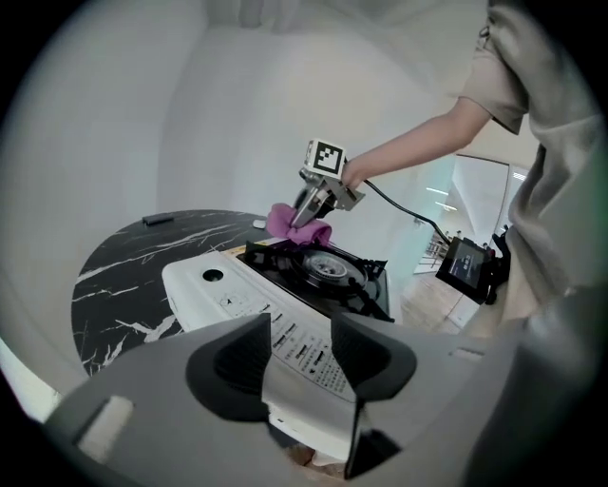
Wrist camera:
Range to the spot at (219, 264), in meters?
Approx. 0.17 m
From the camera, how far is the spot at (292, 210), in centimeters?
Approx. 32 cm
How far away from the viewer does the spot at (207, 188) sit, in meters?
Approx. 0.82 m
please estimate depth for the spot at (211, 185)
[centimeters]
Approx. 82 cm
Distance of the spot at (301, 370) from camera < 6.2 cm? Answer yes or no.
No
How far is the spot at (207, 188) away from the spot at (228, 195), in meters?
Approx. 0.15 m
